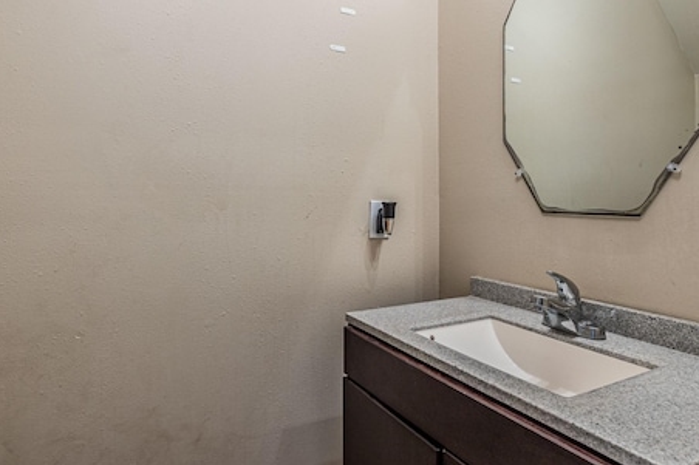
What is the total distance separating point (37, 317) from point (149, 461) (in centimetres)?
52

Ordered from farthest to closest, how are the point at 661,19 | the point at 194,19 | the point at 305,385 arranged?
the point at 305,385 → the point at 194,19 → the point at 661,19

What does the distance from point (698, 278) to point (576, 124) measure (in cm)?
50

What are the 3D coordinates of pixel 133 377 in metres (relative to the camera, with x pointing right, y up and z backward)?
(-0.62, -0.41, -1.28)

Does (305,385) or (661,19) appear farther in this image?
(305,385)

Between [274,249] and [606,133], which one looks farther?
[274,249]

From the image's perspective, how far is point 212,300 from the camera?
4.48ft

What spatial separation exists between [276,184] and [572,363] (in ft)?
3.12

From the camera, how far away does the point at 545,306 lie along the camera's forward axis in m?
1.26

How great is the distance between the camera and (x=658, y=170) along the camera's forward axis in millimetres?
1105

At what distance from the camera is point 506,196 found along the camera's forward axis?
1.48m

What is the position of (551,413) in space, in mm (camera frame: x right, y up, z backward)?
(325, -291, -769)

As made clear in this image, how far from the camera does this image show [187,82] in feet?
4.20

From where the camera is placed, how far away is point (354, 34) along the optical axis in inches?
60.0

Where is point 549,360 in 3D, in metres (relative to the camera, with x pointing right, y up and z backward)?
(0.51, -0.32, -1.20)

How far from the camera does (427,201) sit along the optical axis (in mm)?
1717

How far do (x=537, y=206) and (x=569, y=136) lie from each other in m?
0.22

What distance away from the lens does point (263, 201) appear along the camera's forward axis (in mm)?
1411

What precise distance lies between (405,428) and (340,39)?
1200mm

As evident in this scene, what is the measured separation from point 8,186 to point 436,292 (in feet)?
4.64

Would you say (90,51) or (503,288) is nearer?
(90,51)

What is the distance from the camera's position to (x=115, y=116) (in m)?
1.20

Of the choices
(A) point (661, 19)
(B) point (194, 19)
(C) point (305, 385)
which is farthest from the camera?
(C) point (305, 385)
